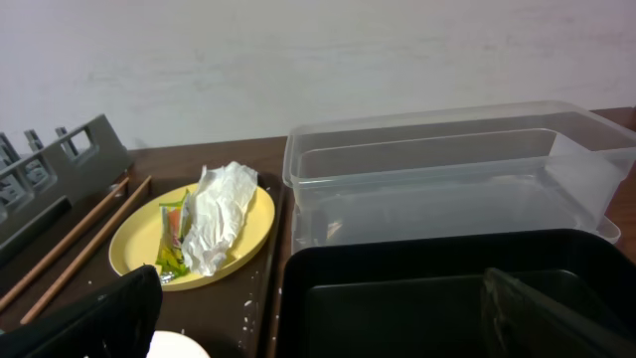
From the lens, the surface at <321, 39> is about 53.0 cm away.
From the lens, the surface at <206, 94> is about 58.0 cm away.
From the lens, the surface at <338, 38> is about 52.9 cm away.
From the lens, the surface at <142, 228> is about 39.3 cm away.
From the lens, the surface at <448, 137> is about 38.3 cm away.
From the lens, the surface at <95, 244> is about 37.7 cm away.
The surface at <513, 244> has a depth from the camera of 28.6 cm.
